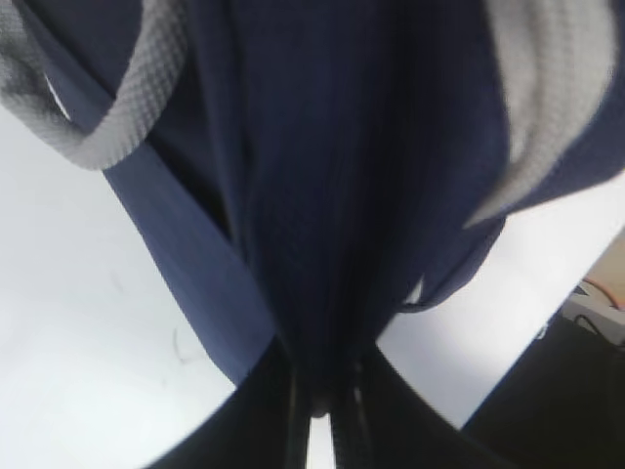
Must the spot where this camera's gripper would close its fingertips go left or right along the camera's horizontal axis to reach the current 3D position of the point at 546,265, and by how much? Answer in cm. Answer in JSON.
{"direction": "right", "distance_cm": 13.6}

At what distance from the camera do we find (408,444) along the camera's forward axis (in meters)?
0.066

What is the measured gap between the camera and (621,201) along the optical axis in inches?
11.63

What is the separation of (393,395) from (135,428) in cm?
21.4

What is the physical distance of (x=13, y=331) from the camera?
24.7 centimetres

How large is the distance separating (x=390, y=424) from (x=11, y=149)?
260 millimetres

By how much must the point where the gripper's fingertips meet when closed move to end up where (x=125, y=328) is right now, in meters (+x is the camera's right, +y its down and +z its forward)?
(-0.100, 0.026, 0.133)

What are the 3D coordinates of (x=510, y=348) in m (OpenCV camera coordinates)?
(0.113, 0.075, 0.278)

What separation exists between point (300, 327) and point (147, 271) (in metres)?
0.175

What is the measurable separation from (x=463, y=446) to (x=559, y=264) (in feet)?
0.835

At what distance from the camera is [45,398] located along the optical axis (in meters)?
0.246

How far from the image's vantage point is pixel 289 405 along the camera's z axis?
7.6cm

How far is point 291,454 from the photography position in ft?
0.214

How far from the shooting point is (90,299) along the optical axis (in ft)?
0.829

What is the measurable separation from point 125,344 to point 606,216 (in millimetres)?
287

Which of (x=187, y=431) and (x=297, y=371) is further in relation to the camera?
(x=187, y=431)

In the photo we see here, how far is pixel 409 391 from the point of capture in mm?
81

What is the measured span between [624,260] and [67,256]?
3.661 ft

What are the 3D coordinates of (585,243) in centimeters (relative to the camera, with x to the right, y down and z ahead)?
(16.3, 1.5, 29.0)

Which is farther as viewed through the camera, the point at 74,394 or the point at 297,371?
the point at 74,394

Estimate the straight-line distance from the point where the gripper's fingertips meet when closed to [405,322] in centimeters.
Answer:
16.2

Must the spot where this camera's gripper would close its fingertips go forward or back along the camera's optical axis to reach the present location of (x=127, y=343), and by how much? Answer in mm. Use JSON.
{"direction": "forward", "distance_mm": 132}

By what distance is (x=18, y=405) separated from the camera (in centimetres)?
24.4

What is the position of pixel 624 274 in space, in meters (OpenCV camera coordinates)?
(0.660, 0.118, 1.026)
